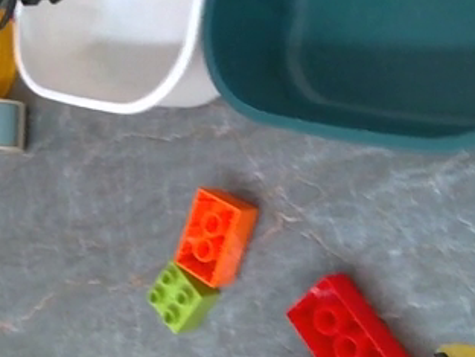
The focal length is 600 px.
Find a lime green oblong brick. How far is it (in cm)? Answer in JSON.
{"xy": [183, 298], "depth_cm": 35.1}
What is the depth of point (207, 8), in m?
0.29
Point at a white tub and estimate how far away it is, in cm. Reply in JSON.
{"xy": [116, 49], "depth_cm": 42.1}
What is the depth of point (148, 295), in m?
0.36
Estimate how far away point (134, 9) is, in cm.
41.6
